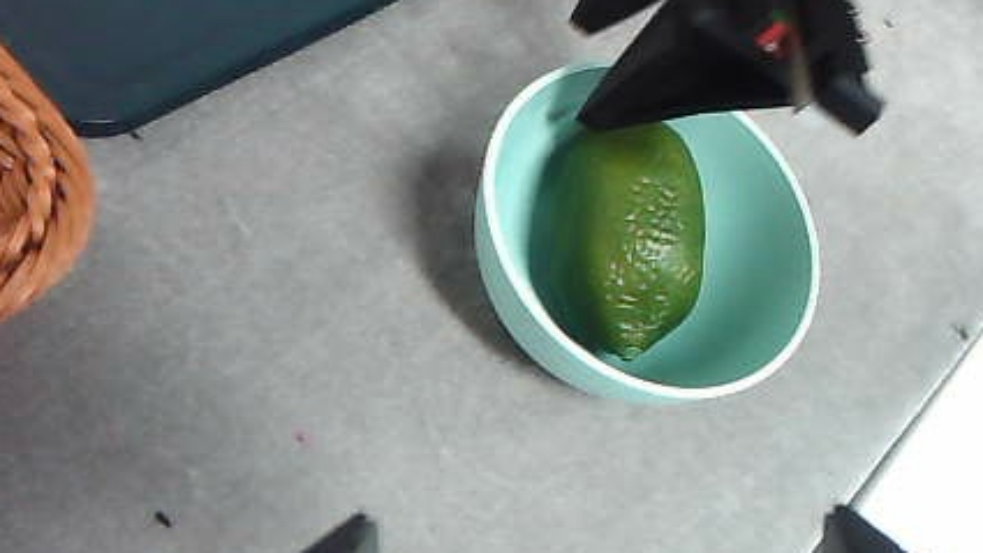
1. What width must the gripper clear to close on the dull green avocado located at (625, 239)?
roughly 0.053 m
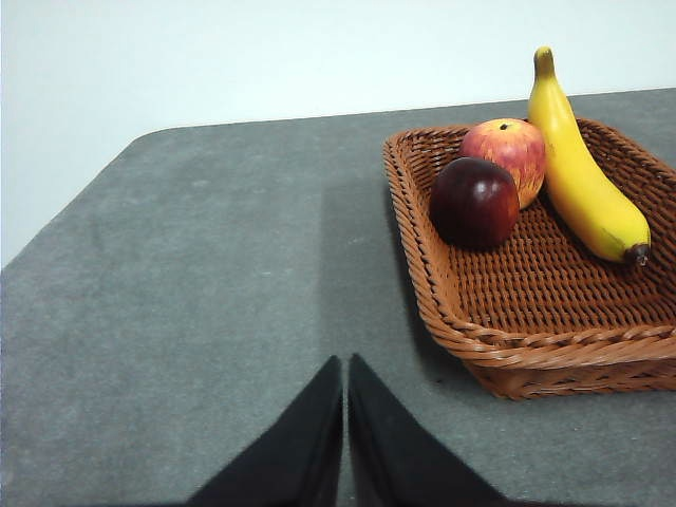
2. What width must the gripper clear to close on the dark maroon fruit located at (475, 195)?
roughly 0.060 m
